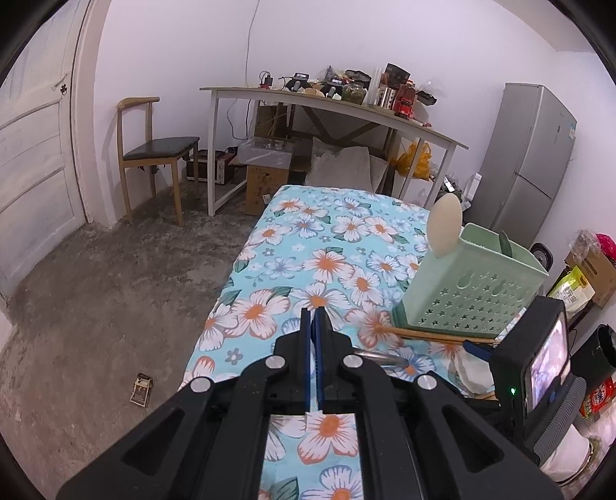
- Camera-to-floral cloth located at (308, 239) range (centimeters)?
- 36.4 centimeters
- Which has the larger depth value, the cream spoon located at (445, 227) or the spot at pixel (226, 73)?
- the spot at pixel (226, 73)
- What's nearer the camera in this picture, the cluttered desk located at (327, 104) or the spot at pixel (479, 106)?
- the cluttered desk located at (327, 104)
- How much distance lies between the cream spoon located at (445, 227) and the cluttered desk located at (327, 104), point to point (centimeters)?
- 87.0 centimeters
- Looking at this photo, what's the depth of the wooden chair located at (154, 154) (centimeters)?
- 88.1 centimeters
- What's the distance to the spot at pixel (432, 160) from the camera position (centimeters)?
- 187.5 centimeters
- What depth would a depth sensor at the camera report for the spot at pixel (489, 124) (centimeters)?
- 151.3 centimeters
